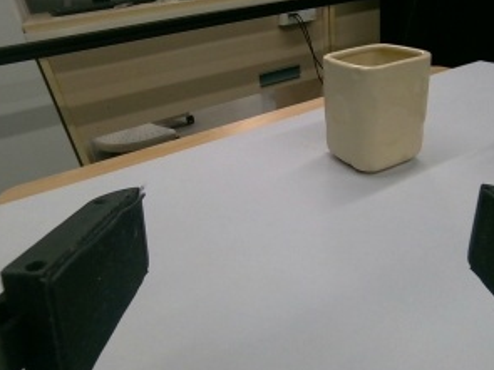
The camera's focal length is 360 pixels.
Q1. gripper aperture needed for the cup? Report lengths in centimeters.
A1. That'd be about 9.6 centimetres.

